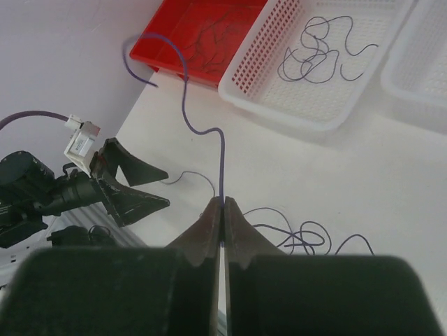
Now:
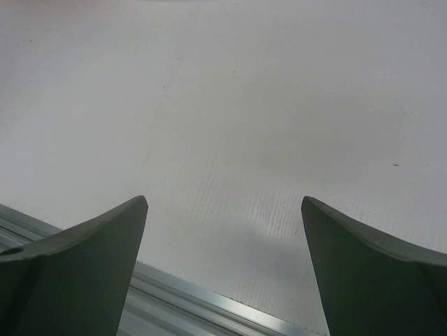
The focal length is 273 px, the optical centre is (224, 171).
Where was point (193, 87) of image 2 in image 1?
[305, 215]
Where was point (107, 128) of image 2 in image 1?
hidden
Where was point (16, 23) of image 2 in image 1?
[184, 125]
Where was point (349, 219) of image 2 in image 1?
on the gripper
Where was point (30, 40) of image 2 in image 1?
[192, 140]
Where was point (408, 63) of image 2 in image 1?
out of view
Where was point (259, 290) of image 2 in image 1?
out of view
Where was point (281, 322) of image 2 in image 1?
out of view
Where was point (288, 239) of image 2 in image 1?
out of view
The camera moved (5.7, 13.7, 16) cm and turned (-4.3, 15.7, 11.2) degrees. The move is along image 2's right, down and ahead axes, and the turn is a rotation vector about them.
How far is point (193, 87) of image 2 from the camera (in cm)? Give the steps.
In image 1: (305, 215)
Lens distortion: small
With the camera's turn undone = (305, 215) rotated by (4.3, -15.7, -11.2) degrees = (233, 184)
Shift in y = 184 − 87 = 97 px
Pixels from centre = 184 − 171 = 13 px
Depth = (focal length × move down − pixels from centre × move ahead) ÷ shift = (273 × 13.7 − 13 × 16) ÷ 97 = (3740.1 − 208) ÷ 97 = 3532.1 ÷ 97 = 36.4 cm
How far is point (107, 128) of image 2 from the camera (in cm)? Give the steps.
In image 1: hidden, so can't triangulate
Depth by eye ≈ 38.4 cm
